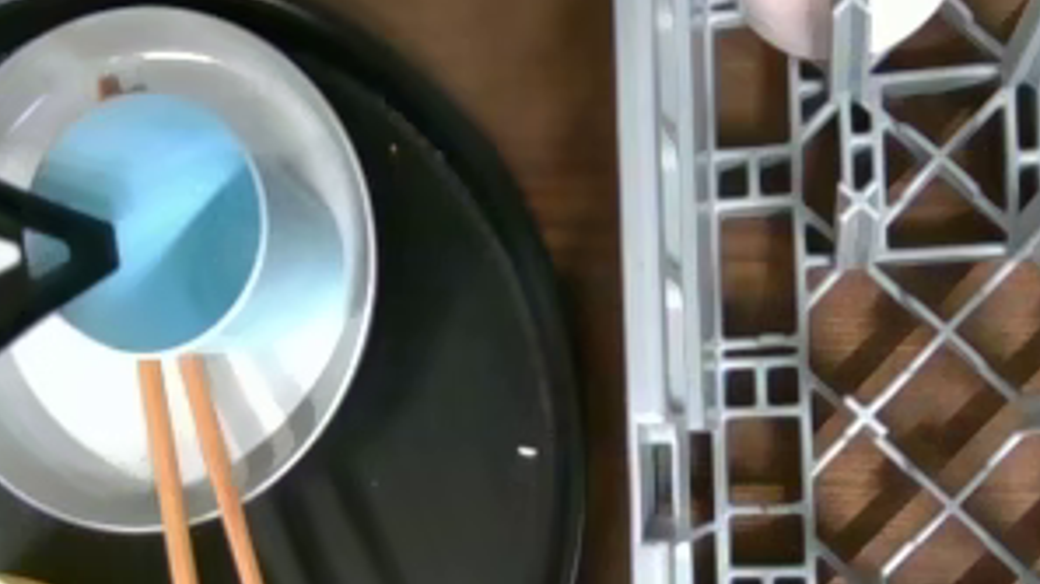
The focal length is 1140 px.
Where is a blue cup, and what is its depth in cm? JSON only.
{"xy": [232, 250], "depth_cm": 32.8}
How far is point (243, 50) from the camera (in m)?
0.40
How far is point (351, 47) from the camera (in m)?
0.39
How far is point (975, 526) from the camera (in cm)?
35.5
